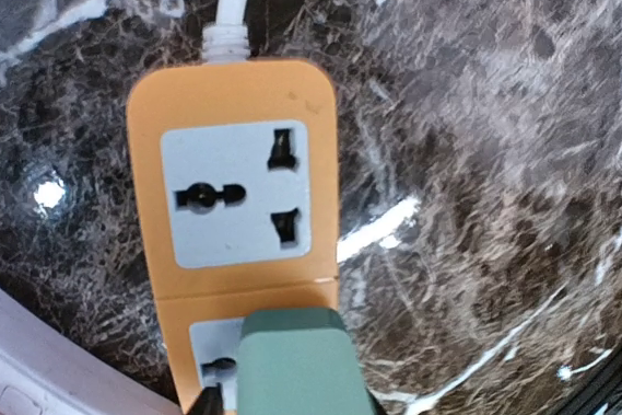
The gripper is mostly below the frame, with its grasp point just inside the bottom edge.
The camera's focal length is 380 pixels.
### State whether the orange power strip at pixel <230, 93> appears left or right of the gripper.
I'd say left.

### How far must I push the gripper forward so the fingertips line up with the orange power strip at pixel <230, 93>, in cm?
2.0 cm in the pointing direction.

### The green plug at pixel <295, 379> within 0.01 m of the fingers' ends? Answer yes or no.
No.

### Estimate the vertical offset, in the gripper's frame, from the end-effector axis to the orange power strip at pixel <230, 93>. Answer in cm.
Go 7.7 cm up.

